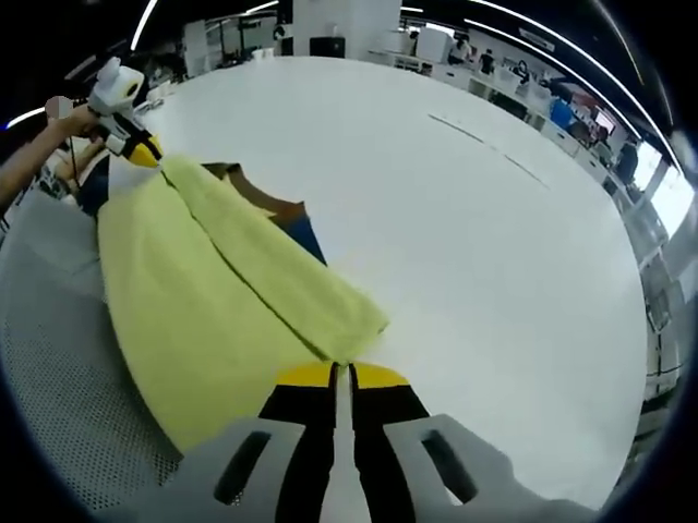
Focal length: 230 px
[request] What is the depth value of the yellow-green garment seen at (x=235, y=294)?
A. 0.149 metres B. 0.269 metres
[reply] A
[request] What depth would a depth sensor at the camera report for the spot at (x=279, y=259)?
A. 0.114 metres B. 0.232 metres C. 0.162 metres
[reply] C
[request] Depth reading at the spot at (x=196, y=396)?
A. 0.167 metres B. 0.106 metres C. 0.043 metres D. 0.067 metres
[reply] B
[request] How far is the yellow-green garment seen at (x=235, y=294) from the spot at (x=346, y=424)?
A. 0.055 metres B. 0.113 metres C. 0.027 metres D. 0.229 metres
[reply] B
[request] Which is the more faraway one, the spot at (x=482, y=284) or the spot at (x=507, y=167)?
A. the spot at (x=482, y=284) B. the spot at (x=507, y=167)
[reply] B
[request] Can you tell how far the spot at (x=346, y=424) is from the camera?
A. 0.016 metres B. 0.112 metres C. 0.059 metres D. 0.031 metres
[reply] B
